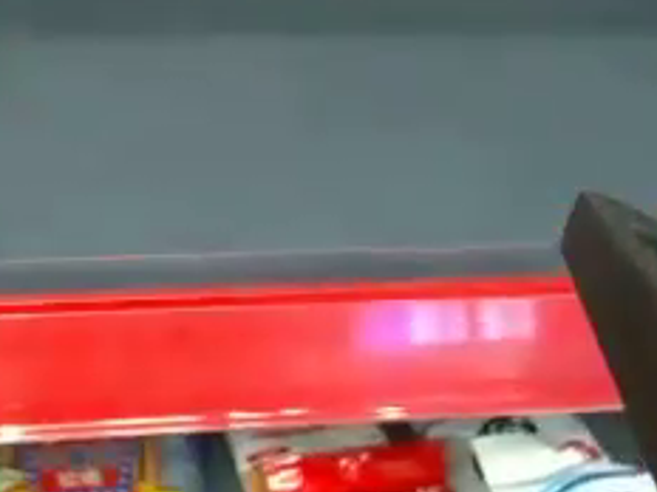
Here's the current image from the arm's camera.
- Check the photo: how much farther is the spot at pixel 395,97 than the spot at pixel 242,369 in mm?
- 93 mm.
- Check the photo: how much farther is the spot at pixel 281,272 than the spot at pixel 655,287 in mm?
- 145 mm.
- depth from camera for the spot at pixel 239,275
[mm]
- 257 mm.
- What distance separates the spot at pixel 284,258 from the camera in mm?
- 265 mm.
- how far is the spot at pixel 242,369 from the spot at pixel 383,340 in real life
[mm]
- 40 mm.
